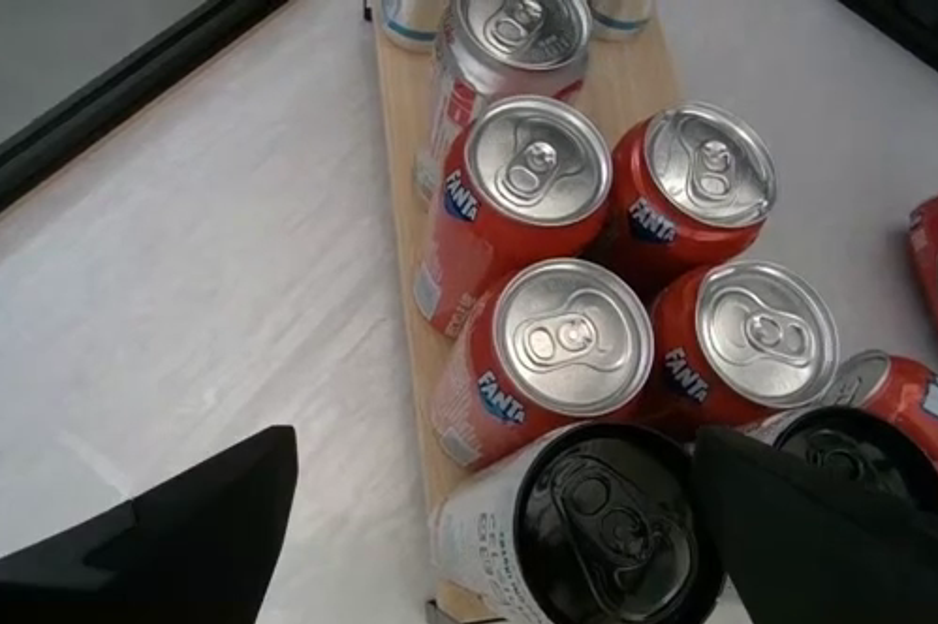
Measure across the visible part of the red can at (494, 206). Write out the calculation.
Actual size ≈ 8.7 cm
Edges: (423, 255), (600, 135)
Apparent size = √((600 - 423)² + (255 - 135)²) = 214 px
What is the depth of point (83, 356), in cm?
33.1
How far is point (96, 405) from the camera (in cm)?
32.4
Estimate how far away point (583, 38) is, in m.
0.236
